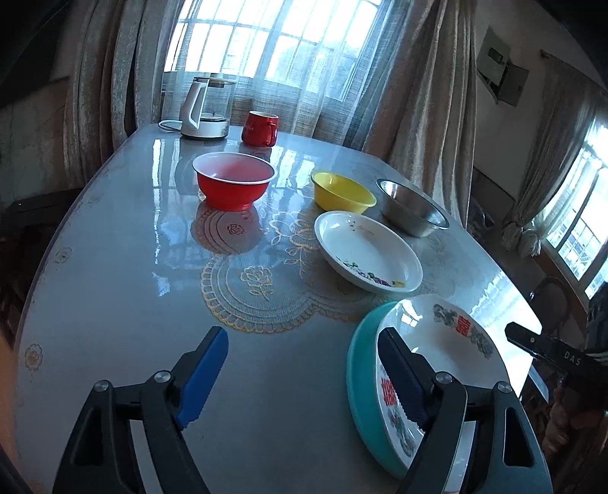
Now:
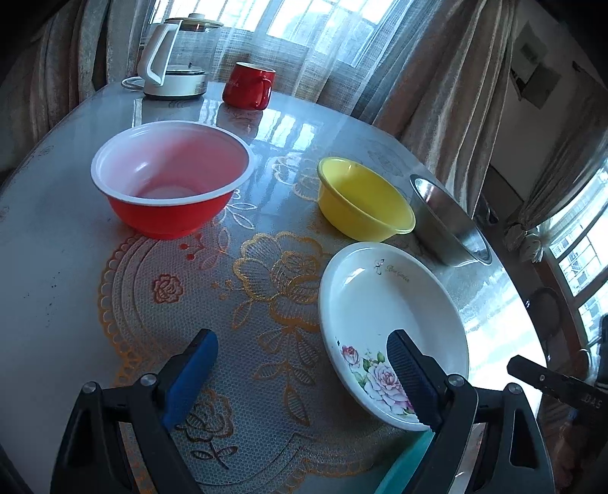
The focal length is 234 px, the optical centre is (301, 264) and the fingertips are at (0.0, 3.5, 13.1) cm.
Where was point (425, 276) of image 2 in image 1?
[385, 231]
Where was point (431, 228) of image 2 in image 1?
[394, 209]
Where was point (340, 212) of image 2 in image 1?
[327, 200]
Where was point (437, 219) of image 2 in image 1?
[394, 201]
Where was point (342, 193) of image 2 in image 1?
[327, 188]
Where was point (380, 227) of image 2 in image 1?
[353, 205]
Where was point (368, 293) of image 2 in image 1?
[347, 238]
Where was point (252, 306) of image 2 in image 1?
[281, 238]
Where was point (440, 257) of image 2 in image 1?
[408, 231]
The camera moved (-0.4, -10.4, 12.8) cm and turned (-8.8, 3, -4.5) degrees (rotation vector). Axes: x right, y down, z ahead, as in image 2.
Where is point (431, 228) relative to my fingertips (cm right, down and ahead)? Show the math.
Match in image 1: (394, 209)
Lens distortion: large, but it has little effect on this depth
Corrected for the turn = (394, 209) rotated by (8.8, -3, 4.5) degrees = (390, 178)
Shift in y = 178 - 228 = -50 px
Pixels from centre = 178 - 264 = -86 px
Depth = (focal length * move down - pixels from centre * move ahead) / shift = (234 * (-10.4) - (-86) * 12.8) / (-50) = (-2433.6 - (-1100.8)) / (-50) = -1332.8 / (-50) = 26.7 cm
Right of the camera ≈ 16.9 cm
Down from the camera ≈ -4.7 cm
Offset = (right, down, depth) - fingertips = (16.9, -4.7, 26.7) - (0.0, 3.5, 13.1) = (16.9, -8.2, 13.6) cm
Between the fingers? no
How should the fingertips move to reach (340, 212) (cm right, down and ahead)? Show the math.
Match in image 1: (327, 200)
Lens distortion: too large to triangulate
Estimated depth ≈ 19.9 cm
Right of the camera ≈ 3.4 cm
Down from the camera ≈ -4.6 cm
Offset = (right, down, depth) - fingertips = (3.4, -4.6, 19.9) - (0.0, 3.5, 13.1) = (3.4, -8.1, 6.8) cm
Between the fingers? no
